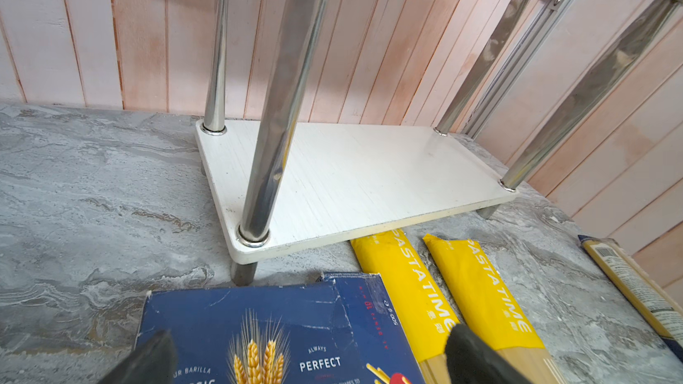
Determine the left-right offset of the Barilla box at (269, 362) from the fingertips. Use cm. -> left by 2.6
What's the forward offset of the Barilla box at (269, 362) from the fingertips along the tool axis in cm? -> 4.2
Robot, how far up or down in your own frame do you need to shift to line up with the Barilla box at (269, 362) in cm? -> down by 8.1
